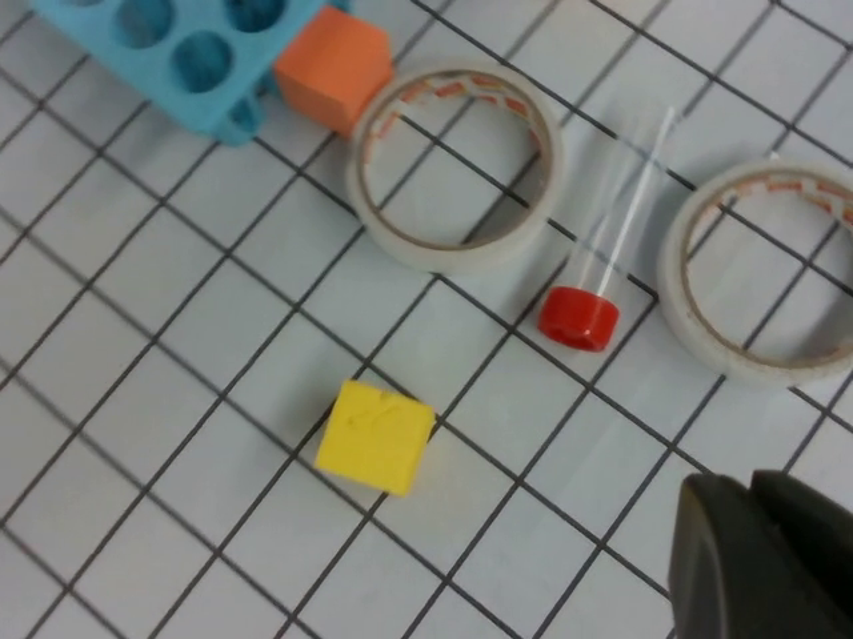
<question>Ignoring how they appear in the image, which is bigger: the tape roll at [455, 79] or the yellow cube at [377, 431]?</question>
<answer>The tape roll.</answer>
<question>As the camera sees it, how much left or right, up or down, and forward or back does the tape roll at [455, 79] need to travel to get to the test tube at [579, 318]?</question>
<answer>4.5 cm to the right, 10.5 cm down, 5.0 cm back.</answer>
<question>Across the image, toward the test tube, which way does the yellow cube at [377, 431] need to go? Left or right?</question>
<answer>Right.</answer>
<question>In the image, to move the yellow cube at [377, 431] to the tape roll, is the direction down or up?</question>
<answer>Up.</answer>
